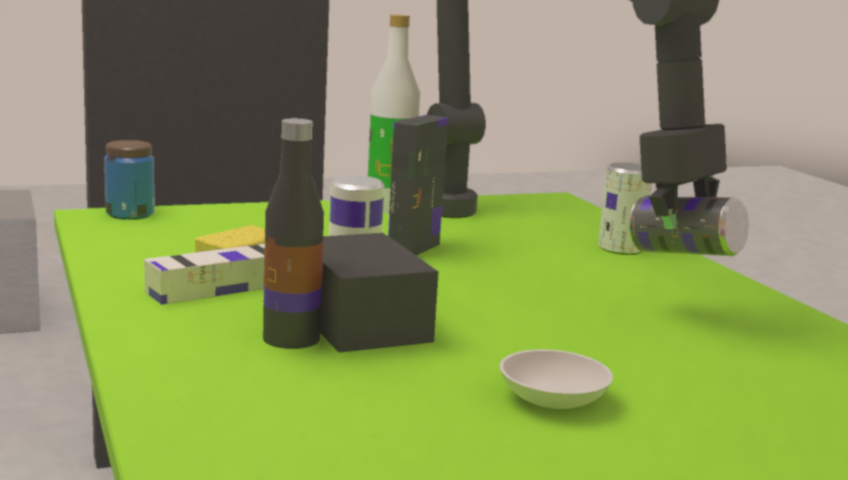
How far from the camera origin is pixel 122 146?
152.1 cm

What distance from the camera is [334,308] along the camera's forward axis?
1098mm

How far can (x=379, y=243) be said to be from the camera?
1.206 metres

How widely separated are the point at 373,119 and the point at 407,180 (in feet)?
0.860

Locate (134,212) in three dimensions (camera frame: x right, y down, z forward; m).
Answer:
(-0.415, -0.039, 1.534)

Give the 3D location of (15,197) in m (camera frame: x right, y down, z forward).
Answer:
(-1.416, -0.147, 3.711)

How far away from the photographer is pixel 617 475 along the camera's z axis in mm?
875

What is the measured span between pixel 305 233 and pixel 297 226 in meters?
0.011

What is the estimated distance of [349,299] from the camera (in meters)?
1.085

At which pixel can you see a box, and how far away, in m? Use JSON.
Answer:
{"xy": [417, 182], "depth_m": 1.415}

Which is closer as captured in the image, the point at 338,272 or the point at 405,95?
the point at 338,272

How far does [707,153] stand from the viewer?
1.201m

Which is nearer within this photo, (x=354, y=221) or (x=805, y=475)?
(x=805, y=475)

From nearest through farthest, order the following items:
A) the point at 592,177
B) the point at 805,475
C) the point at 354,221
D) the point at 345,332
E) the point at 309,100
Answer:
the point at 805,475
the point at 345,332
the point at 354,221
the point at 309,100
the point at 592,177

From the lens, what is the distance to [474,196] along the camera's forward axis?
5.484 feet

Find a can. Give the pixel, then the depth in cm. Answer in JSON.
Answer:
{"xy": [693, 228], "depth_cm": 119.2}

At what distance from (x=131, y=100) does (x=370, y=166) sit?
102.9 centimetres

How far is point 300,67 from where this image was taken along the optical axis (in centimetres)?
260.7

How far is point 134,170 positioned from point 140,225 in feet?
0.258
